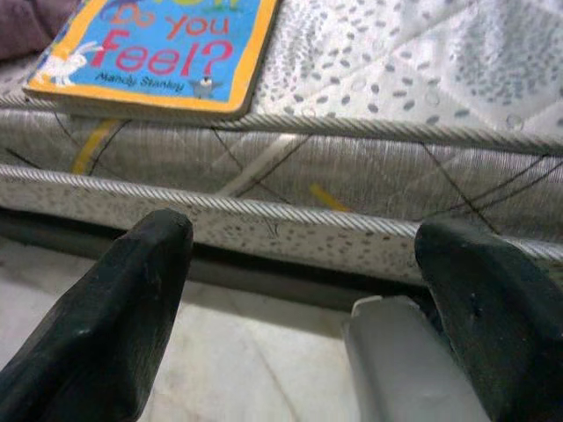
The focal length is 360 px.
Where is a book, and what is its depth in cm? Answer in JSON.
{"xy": [159, 45], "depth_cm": 27.7}
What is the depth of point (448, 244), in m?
0.084
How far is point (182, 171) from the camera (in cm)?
27.9
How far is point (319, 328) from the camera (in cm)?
55.9
